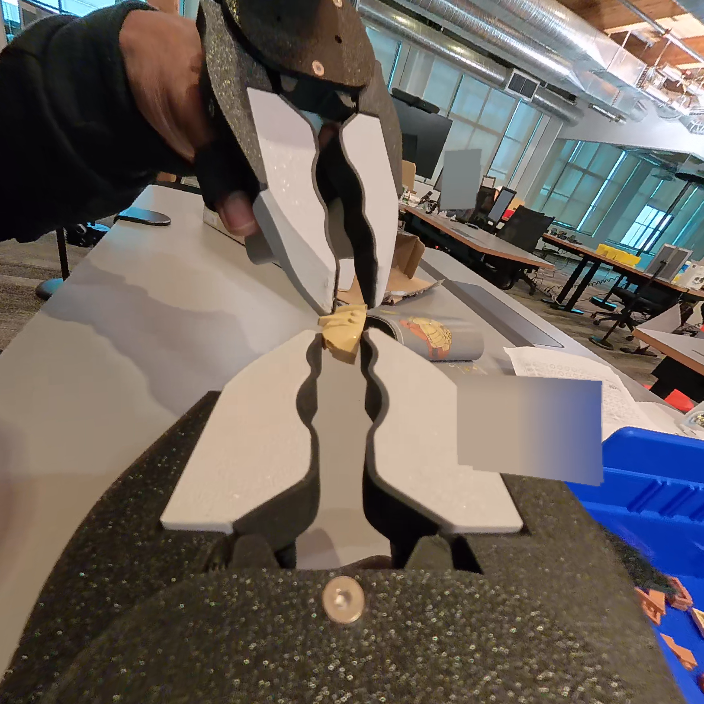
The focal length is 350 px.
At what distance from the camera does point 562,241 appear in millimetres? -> Its depth is about 4470 millimeters.
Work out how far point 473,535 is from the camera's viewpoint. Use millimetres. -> It's about 62 millimeters away.
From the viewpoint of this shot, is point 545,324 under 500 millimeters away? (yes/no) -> no
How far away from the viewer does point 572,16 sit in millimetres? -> Depth: 4384 millimeters.
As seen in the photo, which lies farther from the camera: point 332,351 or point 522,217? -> The more distant is point 522,217.
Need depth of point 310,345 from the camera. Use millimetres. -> Estimated at 114 millimeters.
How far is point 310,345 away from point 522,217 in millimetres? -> Estimated: 3662 millimeters.
